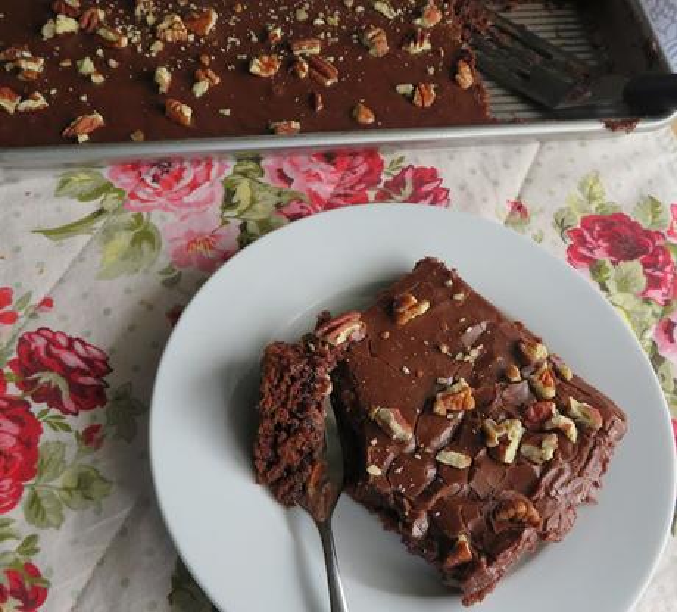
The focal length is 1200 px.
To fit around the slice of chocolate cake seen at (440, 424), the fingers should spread eight centimetres.
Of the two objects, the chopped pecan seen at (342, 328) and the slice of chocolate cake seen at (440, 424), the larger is the slice of chocolate cake.
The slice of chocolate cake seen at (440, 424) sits forty-one centimetres from the camera.
